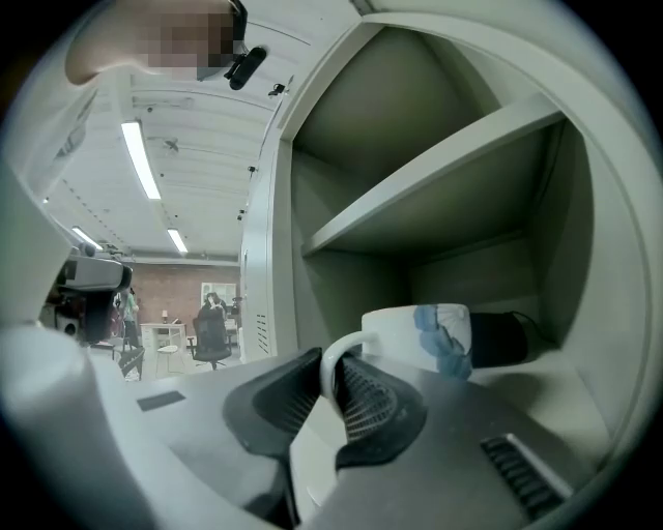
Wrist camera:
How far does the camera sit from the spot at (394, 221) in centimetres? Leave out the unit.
16.1
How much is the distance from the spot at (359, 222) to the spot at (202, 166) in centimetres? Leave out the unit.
251.5
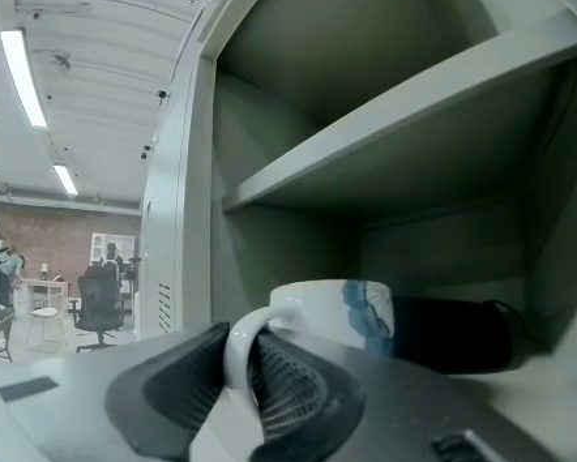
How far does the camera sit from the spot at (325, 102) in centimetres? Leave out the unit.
37.1
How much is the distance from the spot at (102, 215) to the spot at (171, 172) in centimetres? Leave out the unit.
485.7
